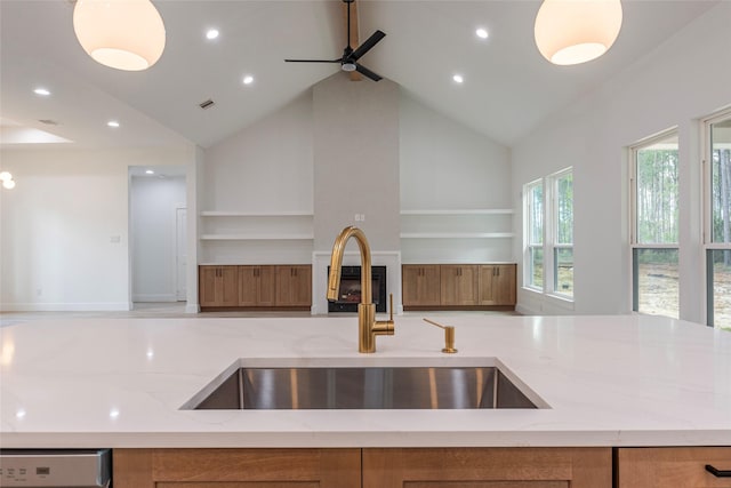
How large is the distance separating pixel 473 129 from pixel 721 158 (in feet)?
15.4

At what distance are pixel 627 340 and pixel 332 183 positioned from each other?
587 cm

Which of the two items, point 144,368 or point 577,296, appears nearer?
point 144,368

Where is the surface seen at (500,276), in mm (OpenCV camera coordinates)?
(2303, 544, 7023)

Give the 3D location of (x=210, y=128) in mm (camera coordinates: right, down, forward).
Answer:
(-2452, -1828, 6539)

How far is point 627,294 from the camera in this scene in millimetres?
3955

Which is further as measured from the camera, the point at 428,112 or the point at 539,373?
the point at 428,112

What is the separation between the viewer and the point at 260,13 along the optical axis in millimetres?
4512

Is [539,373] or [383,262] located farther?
[383,262]

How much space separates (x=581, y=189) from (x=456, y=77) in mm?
2248

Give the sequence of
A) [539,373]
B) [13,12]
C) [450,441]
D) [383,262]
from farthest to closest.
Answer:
[383,262] → [13,12] → [539,373] → [450,441]

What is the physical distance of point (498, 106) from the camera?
19.4 feet

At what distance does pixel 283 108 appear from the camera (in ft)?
24.1

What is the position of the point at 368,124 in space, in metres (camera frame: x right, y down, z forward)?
(0.05, -1.99, 6.85)

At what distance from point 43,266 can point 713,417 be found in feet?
29.3

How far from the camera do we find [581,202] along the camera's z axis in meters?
4.73

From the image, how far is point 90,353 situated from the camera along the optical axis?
1.12 metres

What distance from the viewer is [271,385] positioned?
1097mm

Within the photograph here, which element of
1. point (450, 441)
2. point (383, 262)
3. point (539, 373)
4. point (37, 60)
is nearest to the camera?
point (450, 441)

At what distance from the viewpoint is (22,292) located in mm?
7184

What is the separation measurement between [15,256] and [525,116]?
8.71m

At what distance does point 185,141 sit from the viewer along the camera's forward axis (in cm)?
661

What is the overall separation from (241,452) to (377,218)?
6214 mm
